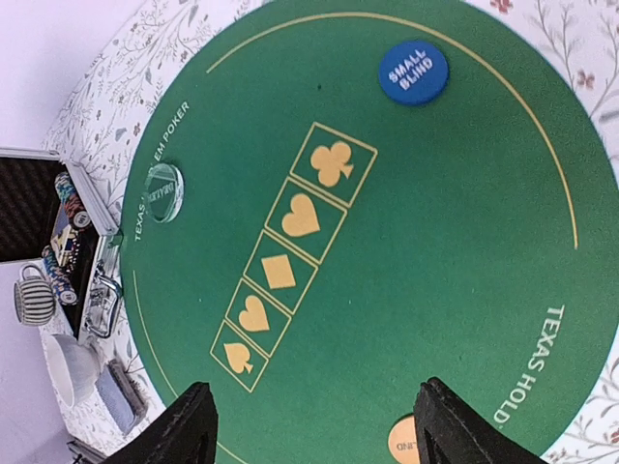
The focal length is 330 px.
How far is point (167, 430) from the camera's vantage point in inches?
2.52

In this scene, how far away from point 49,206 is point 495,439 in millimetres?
602

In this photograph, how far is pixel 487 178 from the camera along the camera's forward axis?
0.178 metres

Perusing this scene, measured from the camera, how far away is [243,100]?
0.267 m

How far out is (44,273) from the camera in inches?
20.74

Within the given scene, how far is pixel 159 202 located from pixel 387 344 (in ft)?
0.826

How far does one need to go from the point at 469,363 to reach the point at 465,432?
0.463ft

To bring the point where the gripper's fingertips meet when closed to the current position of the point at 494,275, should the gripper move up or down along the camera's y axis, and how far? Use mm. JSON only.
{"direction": "up", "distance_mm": 25}

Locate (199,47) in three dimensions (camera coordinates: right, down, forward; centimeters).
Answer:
(-11.9, -19.6, 30.3)

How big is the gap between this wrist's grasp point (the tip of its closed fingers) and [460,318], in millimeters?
129

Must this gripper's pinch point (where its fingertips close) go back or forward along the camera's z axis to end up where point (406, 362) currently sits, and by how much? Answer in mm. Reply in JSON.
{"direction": "forward", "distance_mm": 106}

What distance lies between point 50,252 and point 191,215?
1.184 feet

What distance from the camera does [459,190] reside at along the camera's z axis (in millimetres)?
186

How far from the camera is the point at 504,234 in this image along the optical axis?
6.81 inches

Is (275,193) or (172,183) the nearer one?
(275,193)

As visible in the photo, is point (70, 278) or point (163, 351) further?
point (70, 278)

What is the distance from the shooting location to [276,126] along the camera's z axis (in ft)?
0.820

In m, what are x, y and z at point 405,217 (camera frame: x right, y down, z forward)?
(0.060, -0.008, 0.202)

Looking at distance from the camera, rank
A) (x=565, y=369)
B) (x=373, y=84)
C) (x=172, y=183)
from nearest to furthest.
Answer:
(x=565, y=369)
(x=373, y=84)
(x=172, y=183)

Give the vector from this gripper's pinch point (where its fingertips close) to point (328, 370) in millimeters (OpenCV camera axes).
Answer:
(11, 50, 133)

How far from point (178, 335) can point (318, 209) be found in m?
0.201

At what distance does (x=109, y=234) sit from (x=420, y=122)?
1.144 ft

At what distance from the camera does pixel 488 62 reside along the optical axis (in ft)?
0.570

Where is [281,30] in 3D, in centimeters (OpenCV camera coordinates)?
(-2.5, -17.4, 25.0)

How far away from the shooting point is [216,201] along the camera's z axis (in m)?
0.279

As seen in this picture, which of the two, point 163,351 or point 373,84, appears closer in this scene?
point 373,84

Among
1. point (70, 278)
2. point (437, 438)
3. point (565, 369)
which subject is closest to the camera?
point (437, 438)
